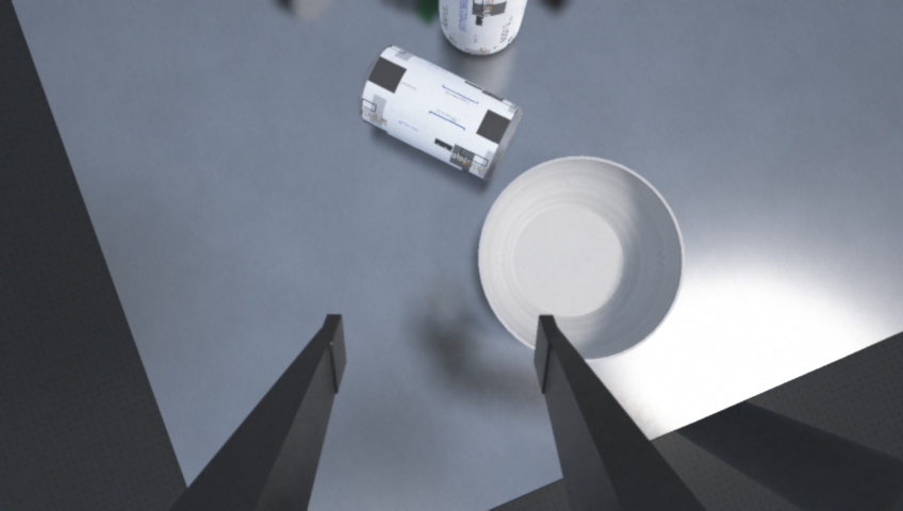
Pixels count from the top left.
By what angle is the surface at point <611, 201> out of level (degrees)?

41

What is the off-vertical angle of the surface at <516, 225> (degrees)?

54

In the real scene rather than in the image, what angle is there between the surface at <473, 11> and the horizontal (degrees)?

90

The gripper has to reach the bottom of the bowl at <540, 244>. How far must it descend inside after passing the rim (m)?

0.042

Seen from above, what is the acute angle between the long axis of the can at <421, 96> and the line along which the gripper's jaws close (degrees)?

26

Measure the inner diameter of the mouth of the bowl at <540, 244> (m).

0.158

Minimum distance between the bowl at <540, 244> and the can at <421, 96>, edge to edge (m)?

0.017

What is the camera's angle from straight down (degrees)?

4

